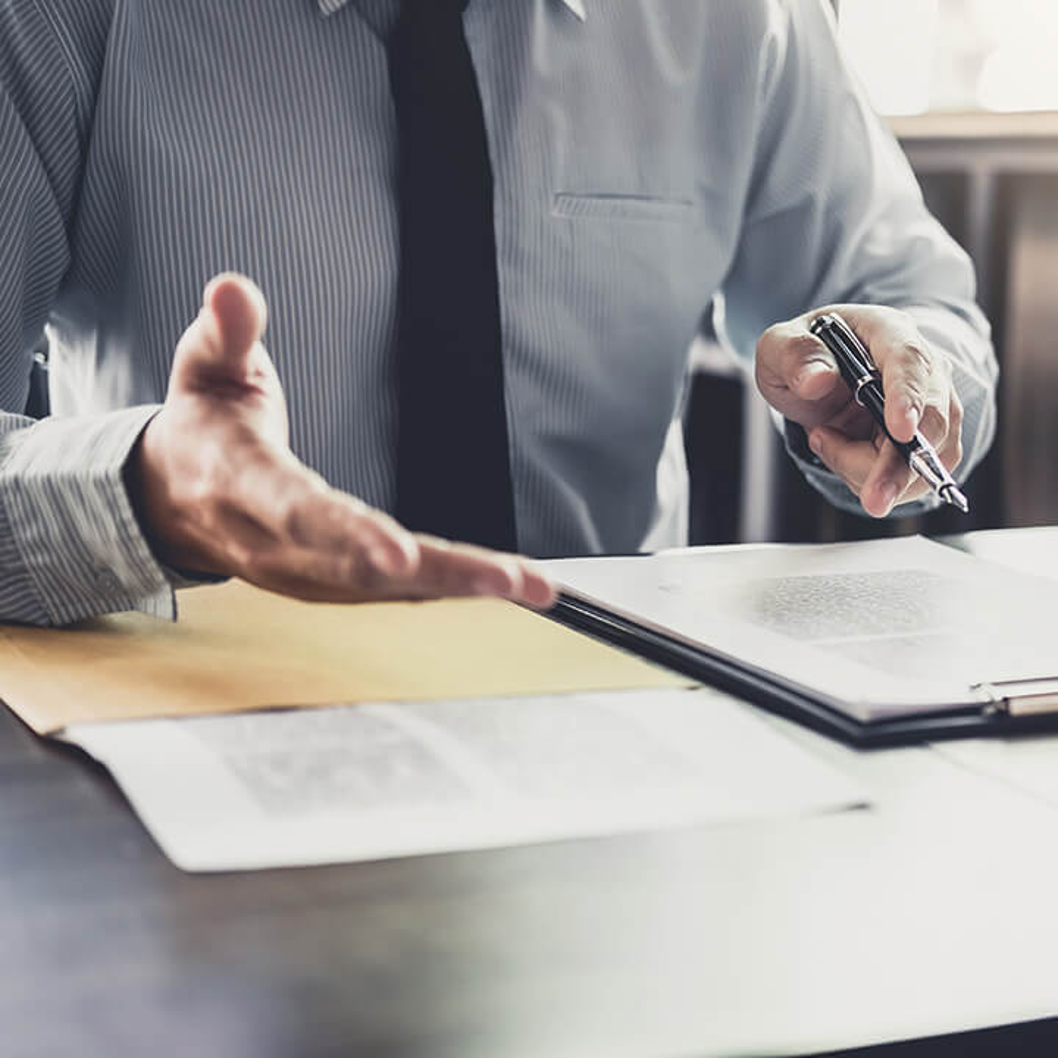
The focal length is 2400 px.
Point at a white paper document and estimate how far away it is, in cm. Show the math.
Position in the image: (453, 778)
Endpoints: (65, 736), (847, 778)
Apparent size = sqrt((847 - 65)^2 + (778 - 736)^2) = 783 px
Real size: about 29.0 cm
Distance = focal length * real size / apparent size = 2400 * 29.0 / 783 = 88.9 cm
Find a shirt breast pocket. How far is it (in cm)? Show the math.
Position in the image: (623, 207)
Endpoints: (551, 204), (695, 212)
Apparent size = sqrt((695 - 551)^2 + (212 - 204)^2) = 144 px
Real size: about 9.2 cm
Distance = focal length * real size / apparent size = 2400 * 9.2 / 144 = 153.3 cm
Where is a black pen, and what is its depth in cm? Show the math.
Position in the image: (875, 404)
Endpoints: (819, 316), (964, 513)
Apparent size = sqrt((964 - 819)^2 + (513 - 316)^2) = 245 px
Real size: about 12.7 cm
Distance = focal length * real size / apparent size = 2400 * 12.7 / 245 = 124.4 cm
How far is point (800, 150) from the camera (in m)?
1.639
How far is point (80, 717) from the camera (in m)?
0.937
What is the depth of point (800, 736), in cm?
95.4
